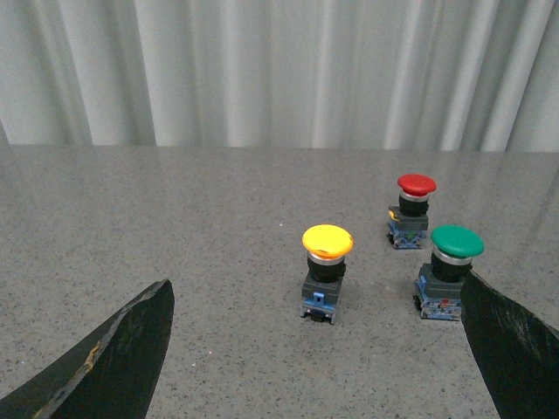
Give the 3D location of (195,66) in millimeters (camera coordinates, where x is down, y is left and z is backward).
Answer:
(-265, 150, -621)

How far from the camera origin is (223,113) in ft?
2.13

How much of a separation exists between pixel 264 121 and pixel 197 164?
159 millimetres

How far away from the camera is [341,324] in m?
0.28

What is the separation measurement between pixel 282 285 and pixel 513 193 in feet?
1.30

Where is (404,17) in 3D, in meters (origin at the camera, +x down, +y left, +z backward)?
(-0.321, -0.205, -0.564)

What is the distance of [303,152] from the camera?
65.1 cm

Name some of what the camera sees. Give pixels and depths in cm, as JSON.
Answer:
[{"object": "yellow button", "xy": [325, 271], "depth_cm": 26.2}]

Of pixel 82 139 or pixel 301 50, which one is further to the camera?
pixel 82 139

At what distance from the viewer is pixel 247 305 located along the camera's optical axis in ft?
0.98

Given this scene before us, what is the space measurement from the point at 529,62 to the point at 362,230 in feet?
1.47

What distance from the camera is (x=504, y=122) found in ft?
2.06

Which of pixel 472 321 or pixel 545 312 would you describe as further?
pixel 545 312

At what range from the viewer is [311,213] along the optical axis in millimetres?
443

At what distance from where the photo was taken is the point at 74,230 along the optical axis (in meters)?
0.40

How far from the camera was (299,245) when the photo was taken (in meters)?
0.38

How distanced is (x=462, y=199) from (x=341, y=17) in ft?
1.14

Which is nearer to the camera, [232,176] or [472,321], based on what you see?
[472,321]
